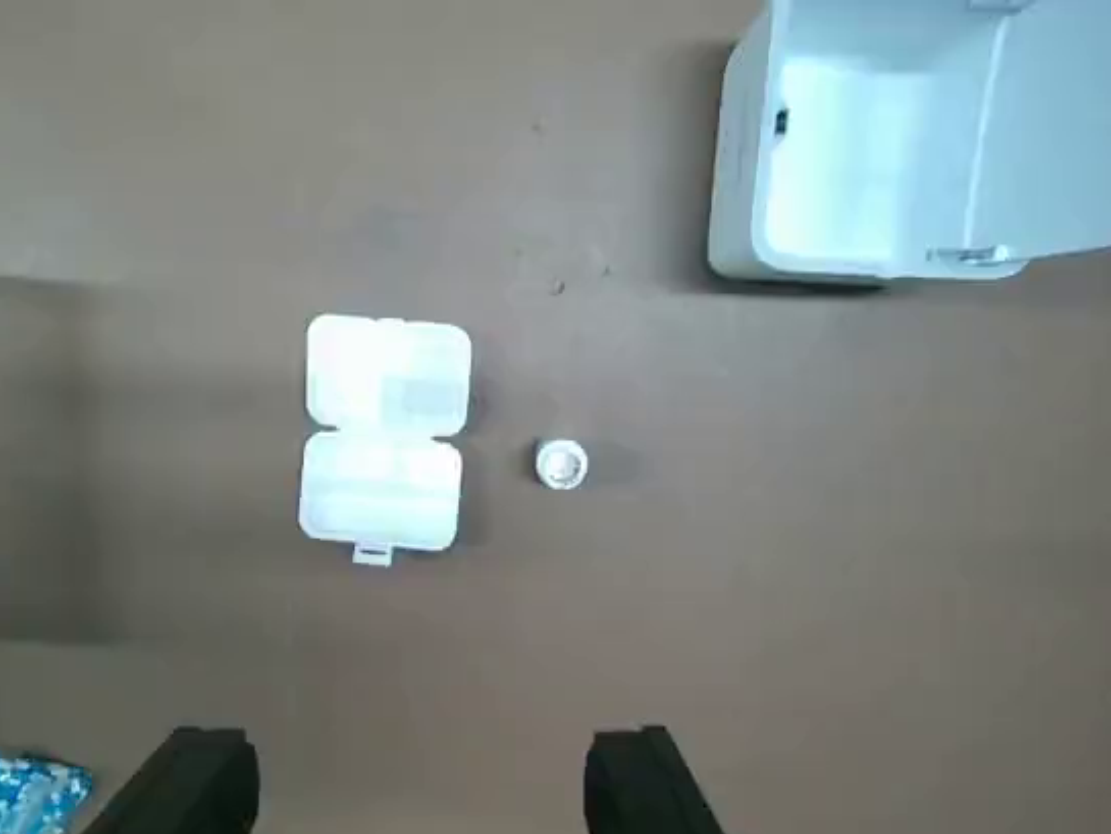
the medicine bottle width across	3.5 centimeters.
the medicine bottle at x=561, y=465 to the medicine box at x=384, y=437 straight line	12.3 centimeters.
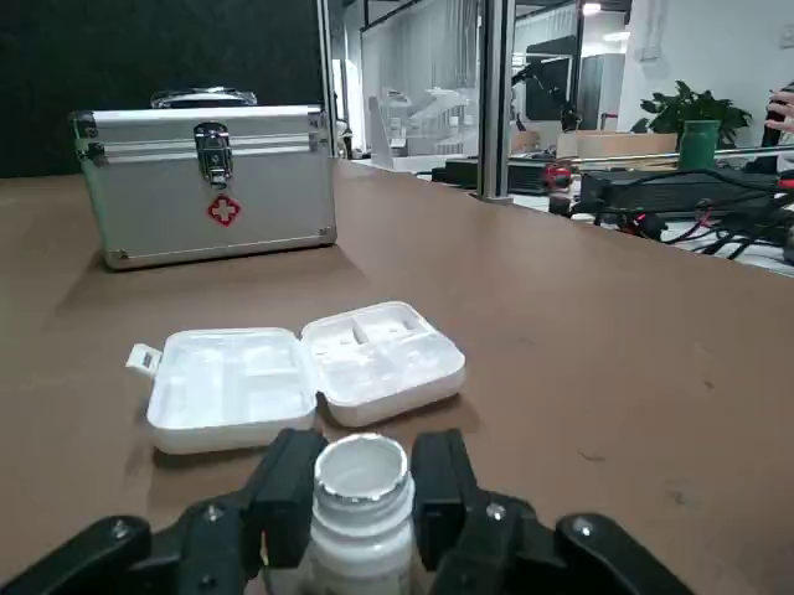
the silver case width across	24.5 centimeters.
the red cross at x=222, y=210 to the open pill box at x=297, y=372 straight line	31.5 centimeters.
